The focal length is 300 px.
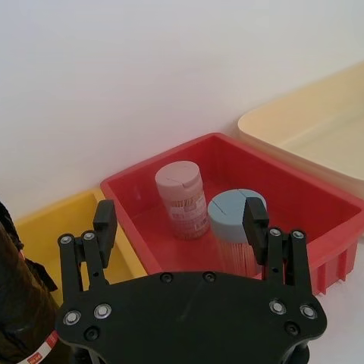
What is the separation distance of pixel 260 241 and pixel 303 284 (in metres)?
0.029

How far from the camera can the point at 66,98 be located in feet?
1.080

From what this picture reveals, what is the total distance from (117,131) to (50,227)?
0.476 ft

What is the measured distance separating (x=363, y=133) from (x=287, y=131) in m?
0.136

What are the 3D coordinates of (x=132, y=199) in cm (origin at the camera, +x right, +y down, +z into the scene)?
(-6.9, 2.4, 41.3)

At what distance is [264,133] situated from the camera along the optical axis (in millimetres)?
486

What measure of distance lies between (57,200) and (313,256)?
0.293m

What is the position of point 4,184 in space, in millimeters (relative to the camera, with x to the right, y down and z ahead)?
(-197, 2, 323)

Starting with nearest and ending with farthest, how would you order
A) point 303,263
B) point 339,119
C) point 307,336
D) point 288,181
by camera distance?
point 307,336 → point 303,263 → point 288,181 → point 339,119

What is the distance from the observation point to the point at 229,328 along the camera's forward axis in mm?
100

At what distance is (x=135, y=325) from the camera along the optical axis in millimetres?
101

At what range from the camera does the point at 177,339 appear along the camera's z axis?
9.7 centimetres

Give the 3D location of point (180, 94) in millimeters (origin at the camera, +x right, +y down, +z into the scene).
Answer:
(-3, -118, 404)

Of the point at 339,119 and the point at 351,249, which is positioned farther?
the point at 339,119

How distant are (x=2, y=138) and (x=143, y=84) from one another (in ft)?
0.571

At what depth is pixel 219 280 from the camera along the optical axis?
0.385ft

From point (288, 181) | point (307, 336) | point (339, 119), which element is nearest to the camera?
point (307, 336)

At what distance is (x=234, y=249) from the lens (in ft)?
0.870

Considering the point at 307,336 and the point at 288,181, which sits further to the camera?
the point at 288,181

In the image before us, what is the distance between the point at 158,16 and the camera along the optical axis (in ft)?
1.165

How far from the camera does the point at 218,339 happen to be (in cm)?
9.7

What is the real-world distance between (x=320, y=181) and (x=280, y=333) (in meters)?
0.234

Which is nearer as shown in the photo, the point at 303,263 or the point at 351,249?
the point at 303,263
